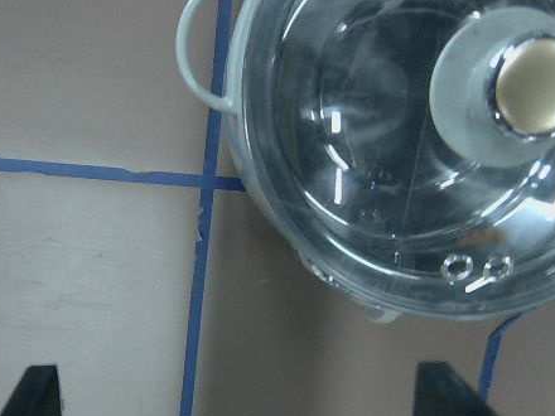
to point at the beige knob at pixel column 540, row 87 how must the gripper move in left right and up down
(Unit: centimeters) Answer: Right 12.7 centimeters, then up 8.1 centimeters.
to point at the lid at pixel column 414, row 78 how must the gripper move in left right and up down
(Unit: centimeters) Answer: Right 12.5 centimeters, then up 9.3 centimeters.
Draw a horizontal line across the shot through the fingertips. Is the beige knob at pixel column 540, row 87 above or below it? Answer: Above.
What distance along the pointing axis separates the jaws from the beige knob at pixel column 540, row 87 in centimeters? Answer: 10.1 centimeters.
